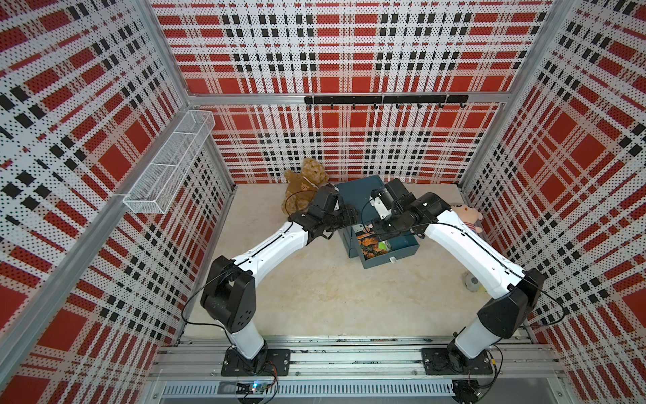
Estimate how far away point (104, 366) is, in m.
0.594
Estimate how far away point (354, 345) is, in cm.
79.7
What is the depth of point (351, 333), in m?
0.814
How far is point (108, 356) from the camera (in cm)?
60.5
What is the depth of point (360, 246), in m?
0.838
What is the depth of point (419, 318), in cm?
84.0
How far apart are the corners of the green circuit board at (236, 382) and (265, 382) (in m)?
0.103
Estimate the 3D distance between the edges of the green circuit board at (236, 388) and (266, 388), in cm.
11.4
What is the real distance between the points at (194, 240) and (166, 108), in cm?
48.5
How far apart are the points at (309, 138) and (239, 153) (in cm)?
34.4
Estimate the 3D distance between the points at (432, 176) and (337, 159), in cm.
49.3
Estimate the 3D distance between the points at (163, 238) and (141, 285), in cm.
15.4
